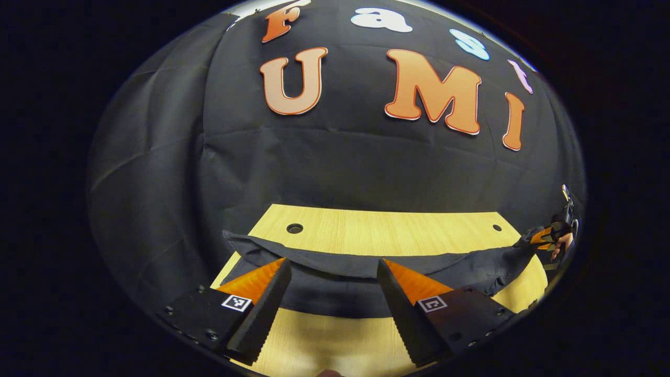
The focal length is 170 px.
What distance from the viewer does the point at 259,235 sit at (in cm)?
48.4

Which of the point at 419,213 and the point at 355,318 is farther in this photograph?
the point at 419,213

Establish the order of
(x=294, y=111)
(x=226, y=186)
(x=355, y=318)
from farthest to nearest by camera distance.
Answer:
1. (x=226, y=186)
2. (x=294, y=111)
3. (x=355, y=318)

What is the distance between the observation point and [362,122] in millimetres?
515

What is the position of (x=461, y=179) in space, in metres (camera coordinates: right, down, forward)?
(0.537, -0.058, 0.558)

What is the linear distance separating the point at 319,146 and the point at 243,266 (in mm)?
498

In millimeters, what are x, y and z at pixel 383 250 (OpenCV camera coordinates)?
(147, 194, 452)

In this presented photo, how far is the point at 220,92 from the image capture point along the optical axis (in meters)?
0.486

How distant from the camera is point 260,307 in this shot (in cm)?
7.2

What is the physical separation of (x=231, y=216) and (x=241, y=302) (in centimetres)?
84.8

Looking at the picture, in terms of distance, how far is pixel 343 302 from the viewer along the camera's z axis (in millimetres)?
274

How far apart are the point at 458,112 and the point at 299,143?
2.021 ft

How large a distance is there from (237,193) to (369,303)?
2.458 feet

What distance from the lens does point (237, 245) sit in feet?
1.096

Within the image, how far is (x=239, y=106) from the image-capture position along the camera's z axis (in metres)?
0.533

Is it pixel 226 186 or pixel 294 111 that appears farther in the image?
pixel 226 186

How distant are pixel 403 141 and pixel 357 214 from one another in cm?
35.3

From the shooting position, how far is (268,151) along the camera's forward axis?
0.626m

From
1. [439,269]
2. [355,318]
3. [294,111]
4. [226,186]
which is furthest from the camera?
[226,186]

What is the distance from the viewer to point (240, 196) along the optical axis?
2.390 feet

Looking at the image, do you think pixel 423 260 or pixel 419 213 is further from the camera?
pixel 419 213

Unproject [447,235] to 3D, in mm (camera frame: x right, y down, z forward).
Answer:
(423, 184, 505)

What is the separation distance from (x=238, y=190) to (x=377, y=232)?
0.655m
